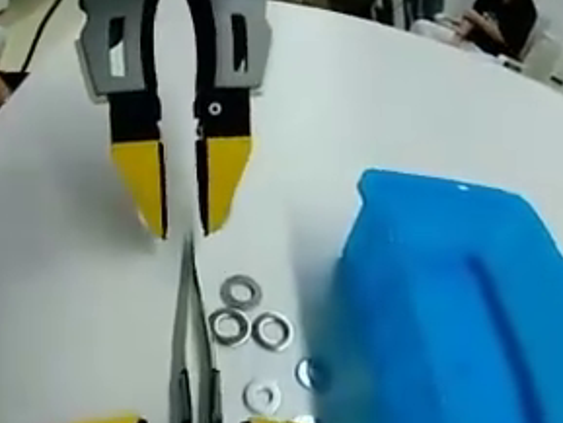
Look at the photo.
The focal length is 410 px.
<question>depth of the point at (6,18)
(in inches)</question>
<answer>97.1in.</answer>
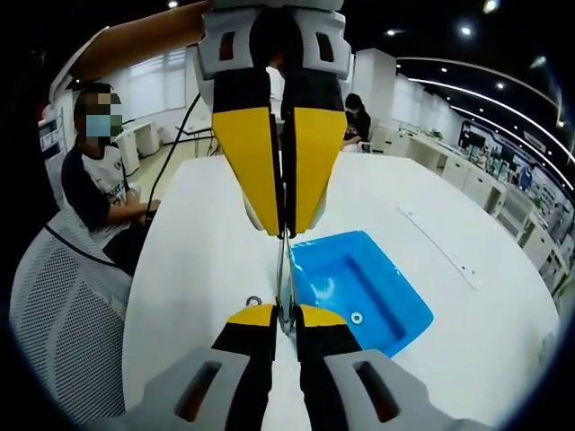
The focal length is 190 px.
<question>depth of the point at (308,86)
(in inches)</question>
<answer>2.4in.</answer>
